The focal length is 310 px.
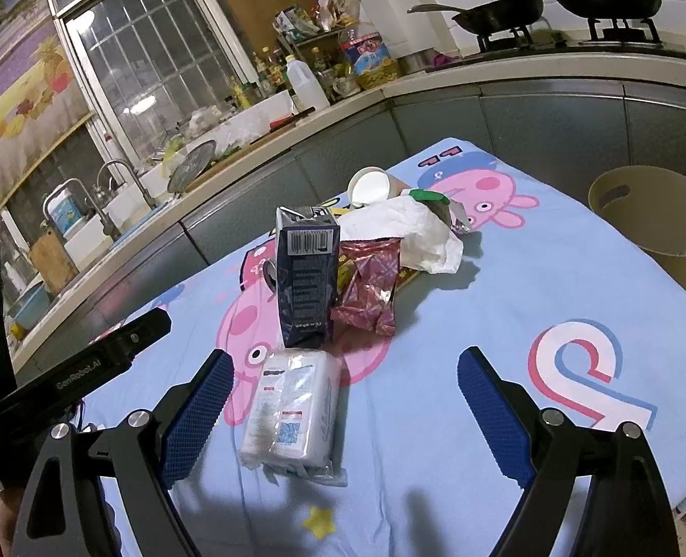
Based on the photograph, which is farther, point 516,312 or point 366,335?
point 366,335

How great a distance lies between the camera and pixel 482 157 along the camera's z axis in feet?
1.38

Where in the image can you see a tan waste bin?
(658, 223)

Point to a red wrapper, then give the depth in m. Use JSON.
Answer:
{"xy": [367, 290], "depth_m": 0.263}

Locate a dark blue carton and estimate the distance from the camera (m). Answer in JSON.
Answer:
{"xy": [304, 274], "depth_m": 0.235}

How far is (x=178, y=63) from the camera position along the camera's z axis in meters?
1.16

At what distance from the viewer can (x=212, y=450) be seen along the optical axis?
0.25 m

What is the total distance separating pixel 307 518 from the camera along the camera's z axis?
173 mm

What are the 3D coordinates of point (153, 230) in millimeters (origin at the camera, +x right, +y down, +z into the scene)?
(-525, -131, 749)

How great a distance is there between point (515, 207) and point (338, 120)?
73.5 centimetres

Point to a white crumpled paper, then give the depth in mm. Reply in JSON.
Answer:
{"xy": [403, 228], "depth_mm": 264}

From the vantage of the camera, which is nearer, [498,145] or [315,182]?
[498,145]

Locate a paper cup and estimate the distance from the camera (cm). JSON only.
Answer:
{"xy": [367, 185], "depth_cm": 33.0}

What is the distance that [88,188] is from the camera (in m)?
1.03

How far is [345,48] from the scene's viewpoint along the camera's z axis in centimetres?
99.9

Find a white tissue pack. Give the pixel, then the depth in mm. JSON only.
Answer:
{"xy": [294, 409], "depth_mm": 211}

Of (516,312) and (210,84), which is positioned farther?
(210,84)

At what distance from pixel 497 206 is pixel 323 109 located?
0.92 m

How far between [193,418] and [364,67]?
127.6 centimetres

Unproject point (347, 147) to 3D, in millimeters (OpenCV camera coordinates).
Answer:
(14, -414, 928)

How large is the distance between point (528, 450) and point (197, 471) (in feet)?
0.95

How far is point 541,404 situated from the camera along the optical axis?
16.3 cm

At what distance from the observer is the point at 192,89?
1.24 metres
